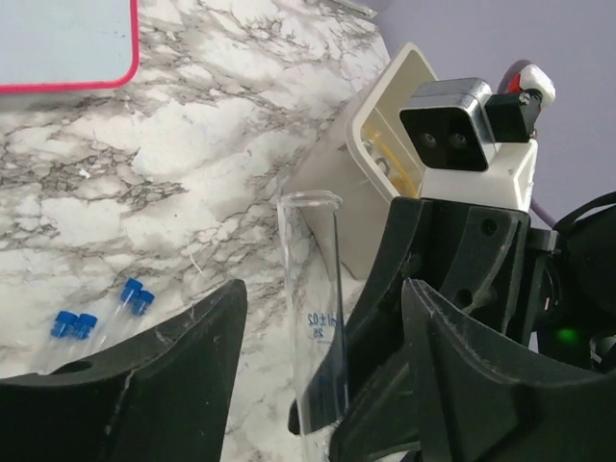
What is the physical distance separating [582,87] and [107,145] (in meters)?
0.712

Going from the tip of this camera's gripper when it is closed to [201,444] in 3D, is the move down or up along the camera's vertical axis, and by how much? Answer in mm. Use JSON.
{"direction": "down", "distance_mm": 29}

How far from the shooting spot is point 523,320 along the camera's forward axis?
0.182 meters

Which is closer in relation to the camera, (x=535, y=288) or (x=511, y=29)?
(x=535, y=288)

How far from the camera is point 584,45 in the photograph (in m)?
0.647

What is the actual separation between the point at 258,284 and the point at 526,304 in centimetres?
30.8

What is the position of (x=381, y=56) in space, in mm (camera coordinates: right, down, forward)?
(149, -351, 829)

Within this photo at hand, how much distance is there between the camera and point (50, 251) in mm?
331

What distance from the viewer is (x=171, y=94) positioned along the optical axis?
0.452 metres

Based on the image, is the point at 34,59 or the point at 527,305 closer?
the point at 527,305

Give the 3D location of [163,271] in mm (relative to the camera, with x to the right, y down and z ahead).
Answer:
(-128, 37, 384)

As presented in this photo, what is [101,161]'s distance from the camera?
1.244 feet

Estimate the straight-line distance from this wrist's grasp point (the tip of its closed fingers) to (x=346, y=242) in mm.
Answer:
361

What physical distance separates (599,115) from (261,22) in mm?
559

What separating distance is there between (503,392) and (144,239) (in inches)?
14.50

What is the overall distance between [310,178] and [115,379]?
1.350 ft

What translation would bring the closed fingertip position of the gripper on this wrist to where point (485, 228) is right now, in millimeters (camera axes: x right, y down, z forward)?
(71, -22, 27)

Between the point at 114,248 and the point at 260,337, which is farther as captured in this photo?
the point at 260,337

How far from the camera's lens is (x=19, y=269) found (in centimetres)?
31.4

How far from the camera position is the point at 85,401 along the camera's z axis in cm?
5.5

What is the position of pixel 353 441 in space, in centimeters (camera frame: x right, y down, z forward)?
(1.7, 7.7, 15.0)

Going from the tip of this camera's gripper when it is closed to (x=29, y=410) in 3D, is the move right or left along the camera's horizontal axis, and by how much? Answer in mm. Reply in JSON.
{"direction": "left", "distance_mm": 37}

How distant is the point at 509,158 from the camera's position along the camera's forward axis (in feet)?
0.647

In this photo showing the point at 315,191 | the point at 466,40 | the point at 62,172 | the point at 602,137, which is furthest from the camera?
the point at 466,40

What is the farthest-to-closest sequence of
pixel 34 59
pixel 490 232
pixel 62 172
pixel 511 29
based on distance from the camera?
pixel 511 29 → pixel 62 172 → pixel 34 59 → pixel 490 232

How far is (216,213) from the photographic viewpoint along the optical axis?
44.2 centimetres

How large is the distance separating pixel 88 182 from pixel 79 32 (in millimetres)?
115
